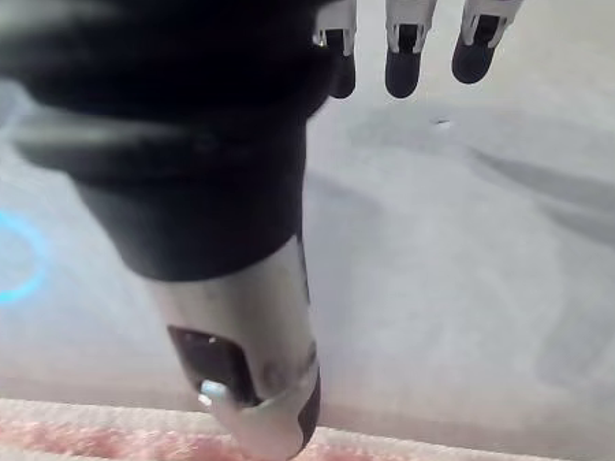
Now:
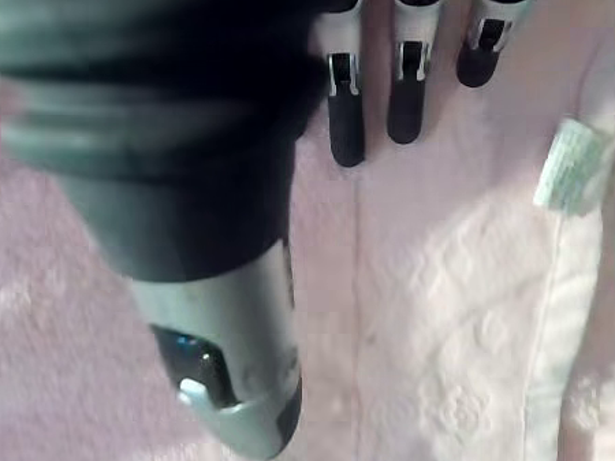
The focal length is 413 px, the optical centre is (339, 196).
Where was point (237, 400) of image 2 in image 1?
on the gripper
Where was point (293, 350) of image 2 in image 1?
on the gripper
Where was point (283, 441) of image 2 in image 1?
on the gripper
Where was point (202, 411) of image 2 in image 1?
on the gripper
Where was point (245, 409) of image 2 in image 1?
on the gripper
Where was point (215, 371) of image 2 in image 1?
on the gripper
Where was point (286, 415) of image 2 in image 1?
on the gripper
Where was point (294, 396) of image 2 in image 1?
on the gripper
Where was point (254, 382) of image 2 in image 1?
on the gripper
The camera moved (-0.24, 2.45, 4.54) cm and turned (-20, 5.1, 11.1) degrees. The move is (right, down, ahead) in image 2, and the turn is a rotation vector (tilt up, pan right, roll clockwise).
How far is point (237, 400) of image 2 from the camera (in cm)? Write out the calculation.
Match in image 1: it moves with the camera, so can't triangulate
Depth ≈ 7.2 cm
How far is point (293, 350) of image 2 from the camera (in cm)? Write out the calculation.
Match in image 1: it moves with the camera, so can't triangulate
Depth ≈ 7.9 cm
